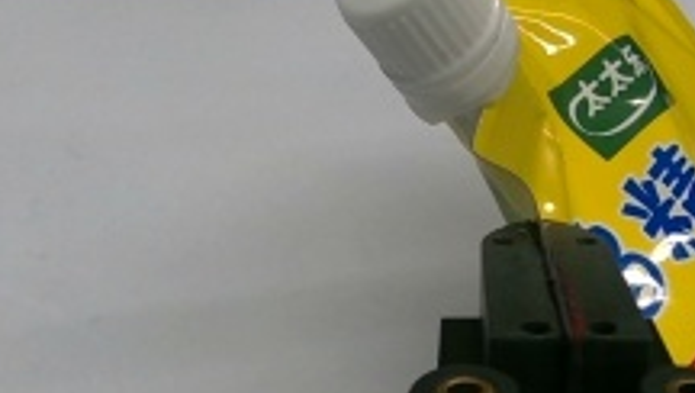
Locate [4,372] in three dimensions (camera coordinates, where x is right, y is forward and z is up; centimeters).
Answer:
(-8.7, 19.5, -4.6)

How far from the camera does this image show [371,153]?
279mm

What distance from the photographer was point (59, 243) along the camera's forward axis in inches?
9.17

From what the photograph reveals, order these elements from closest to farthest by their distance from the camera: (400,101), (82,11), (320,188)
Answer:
(320,188)
(400,101)
(82,11)

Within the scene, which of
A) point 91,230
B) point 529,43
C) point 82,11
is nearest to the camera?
point 529,43

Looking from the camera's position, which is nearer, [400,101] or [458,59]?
[458,59]

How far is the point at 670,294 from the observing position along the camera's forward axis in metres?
0.12

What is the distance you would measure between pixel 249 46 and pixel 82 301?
160 mm

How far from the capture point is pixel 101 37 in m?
0.33

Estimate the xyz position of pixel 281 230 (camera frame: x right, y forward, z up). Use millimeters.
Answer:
(-21, 241, -12)

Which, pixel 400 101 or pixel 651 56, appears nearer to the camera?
pixel 651 56

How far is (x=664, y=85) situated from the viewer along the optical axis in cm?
14.9

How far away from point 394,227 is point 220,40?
0.470 feet

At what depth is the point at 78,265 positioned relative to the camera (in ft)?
0.74

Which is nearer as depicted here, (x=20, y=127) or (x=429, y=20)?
(x=429, y=20)

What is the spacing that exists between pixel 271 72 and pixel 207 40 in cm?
3.8

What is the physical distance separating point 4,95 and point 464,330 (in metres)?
0.25

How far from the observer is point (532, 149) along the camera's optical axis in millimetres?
128

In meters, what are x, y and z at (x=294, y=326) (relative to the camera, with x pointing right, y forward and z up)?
(-0.015, 0.210, -0.039)

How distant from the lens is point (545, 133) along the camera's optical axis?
12.8cm

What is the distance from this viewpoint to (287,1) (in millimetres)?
376

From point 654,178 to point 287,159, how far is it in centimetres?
16.3

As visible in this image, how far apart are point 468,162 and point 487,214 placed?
0.03 m
